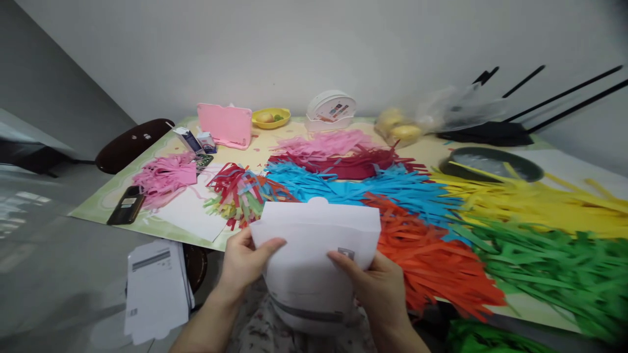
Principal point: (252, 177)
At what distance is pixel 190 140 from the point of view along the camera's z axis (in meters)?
0.583

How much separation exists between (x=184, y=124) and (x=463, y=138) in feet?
4.022

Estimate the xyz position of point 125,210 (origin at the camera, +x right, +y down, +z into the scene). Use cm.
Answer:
(-37.7, 13.1, 46.6)

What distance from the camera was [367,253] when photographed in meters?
0.204

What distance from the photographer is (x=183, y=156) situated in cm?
61.0

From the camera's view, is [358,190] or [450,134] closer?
[358,190]

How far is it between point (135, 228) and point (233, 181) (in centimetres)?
33.0

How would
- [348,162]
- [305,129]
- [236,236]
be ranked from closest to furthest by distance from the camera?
[236,236] < [348,162] < [305,129]

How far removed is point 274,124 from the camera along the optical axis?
2.297 feet

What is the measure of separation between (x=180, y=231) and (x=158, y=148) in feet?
1.768

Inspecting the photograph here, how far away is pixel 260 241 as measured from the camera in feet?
0.751

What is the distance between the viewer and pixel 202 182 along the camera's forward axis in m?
0.524

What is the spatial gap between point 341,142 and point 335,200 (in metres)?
0.312

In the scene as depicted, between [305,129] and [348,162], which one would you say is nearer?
[348,162]

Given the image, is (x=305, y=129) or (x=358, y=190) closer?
(x=358, y=190)

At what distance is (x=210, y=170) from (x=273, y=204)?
0.406m

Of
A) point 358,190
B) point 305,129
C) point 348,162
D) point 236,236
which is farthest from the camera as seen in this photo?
point 305,129

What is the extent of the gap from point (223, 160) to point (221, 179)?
23.1cm

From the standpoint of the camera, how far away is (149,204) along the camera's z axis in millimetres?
482

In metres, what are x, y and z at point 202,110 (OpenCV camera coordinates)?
(-0.196, -0.354, 0.613)

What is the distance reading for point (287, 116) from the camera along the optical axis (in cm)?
71.9

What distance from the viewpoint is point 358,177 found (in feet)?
1.559

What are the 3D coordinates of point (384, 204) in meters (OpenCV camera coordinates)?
(0.318, 0.084, 0.374)
